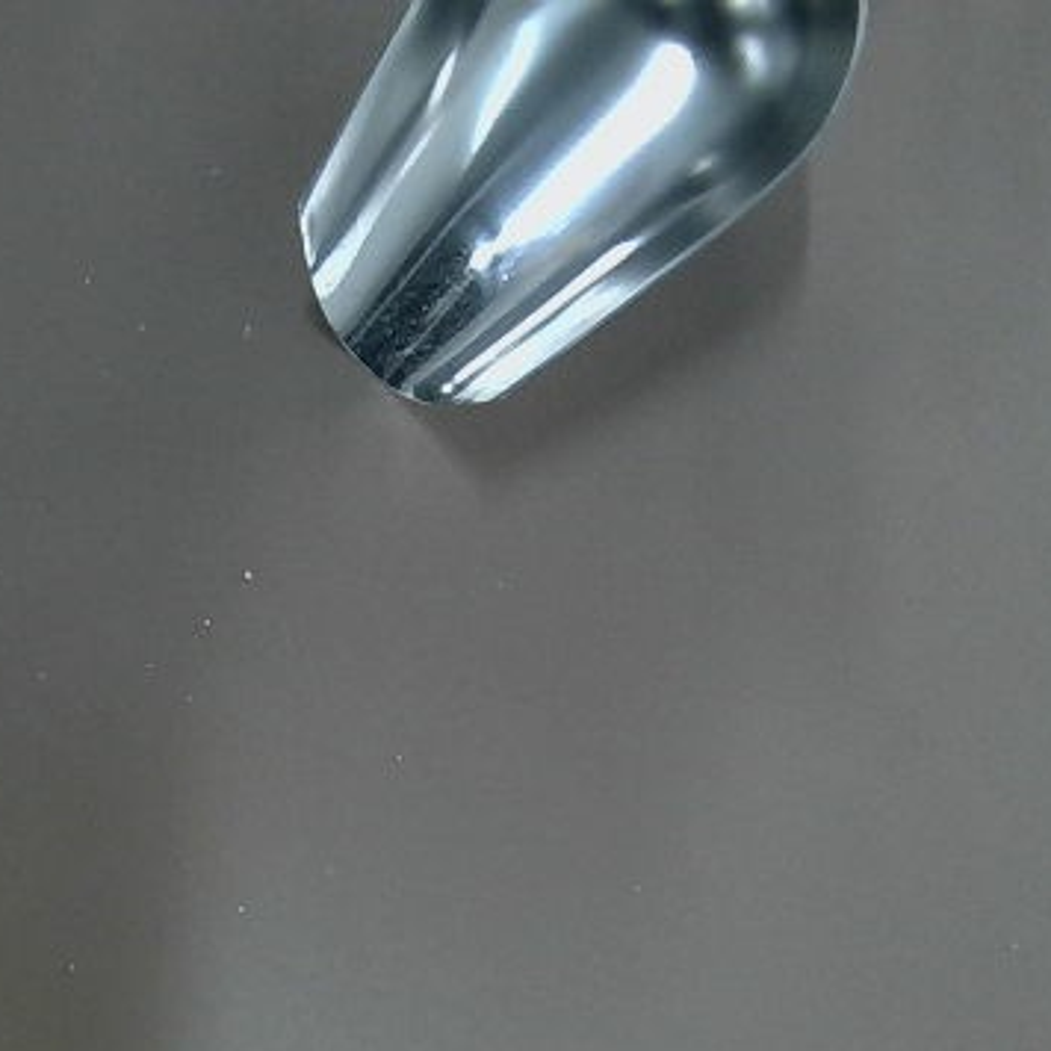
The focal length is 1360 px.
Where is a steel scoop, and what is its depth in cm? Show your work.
Pixel: (535, 154)
Endpoints: (302, 202), (754, 202)
Size in pixels = 754 - 302 = 452 px
True size ~ 10.9 cm
Distance from the camera = focal length * true size / size in pixels = 1360 * 10.9 / 452 = 32.8 cm
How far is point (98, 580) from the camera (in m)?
0.36
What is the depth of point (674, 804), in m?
0.35
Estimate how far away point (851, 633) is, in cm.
35.2
